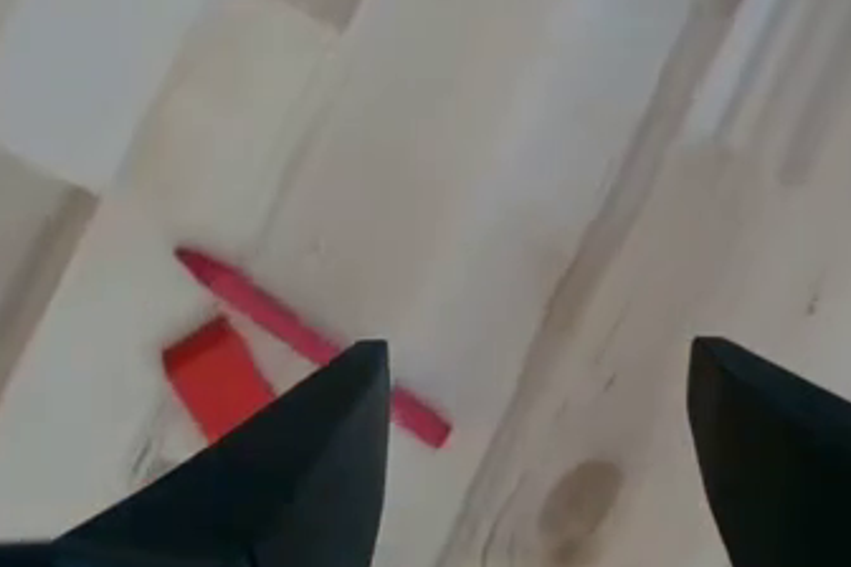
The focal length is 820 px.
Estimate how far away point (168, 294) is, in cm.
21.8
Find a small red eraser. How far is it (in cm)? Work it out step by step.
Position in the image: (216, 380)
Opposite edges: (181, 401), (249, 357)
Size in pixels = √((249 − 181)² + (401 − 357)²) = 81 px
Actual size ≈ 2.2 cm
Distance = focal length × actual size / size in pixels = 820 × 2.2 / 81 = 22.3 cm
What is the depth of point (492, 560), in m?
0.225
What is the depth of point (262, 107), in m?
0.218
